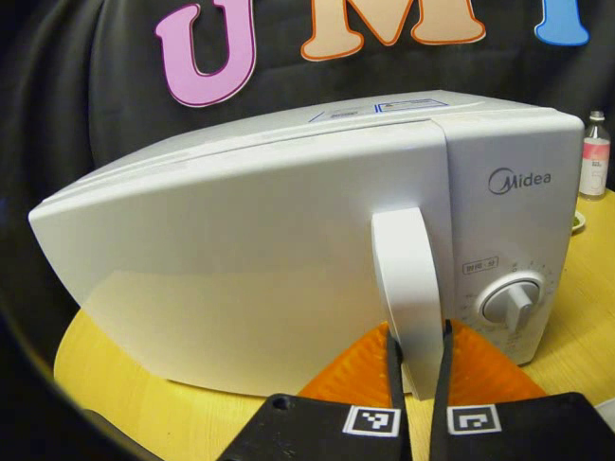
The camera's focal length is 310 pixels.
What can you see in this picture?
Your gripper, with its orange fingers and black-and-white markers, is at the handle of a white Midea microwave on a yellow wooden table, with colourful letters on a black cloth behind it and a bottle to the right.
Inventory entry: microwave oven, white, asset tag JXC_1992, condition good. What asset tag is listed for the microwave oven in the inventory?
The asset tag listed for the microwave oven is JXC_1992.
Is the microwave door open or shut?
The microwave door is shut.
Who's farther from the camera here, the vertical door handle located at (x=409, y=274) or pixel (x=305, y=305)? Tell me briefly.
Pixel (x=305, y=305) is the more distant one.
